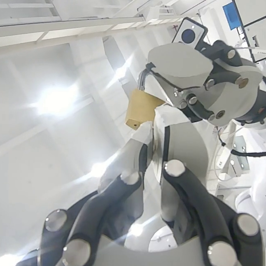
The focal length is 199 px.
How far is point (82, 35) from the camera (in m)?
3.81
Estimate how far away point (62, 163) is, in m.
3.31
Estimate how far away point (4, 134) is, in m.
2.77
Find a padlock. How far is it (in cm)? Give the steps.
Pixel: (143, 109)
Edge pixels: (132, 129), (149, 94)
Apparent size = √((149 − 132)² + (129 − 94)²) = 39 px
True size ≈ 3.4 cm
Depth = focal length × true size ÷ apparent size = 199 × 3.4 ÷ 39 = 17.3 cm
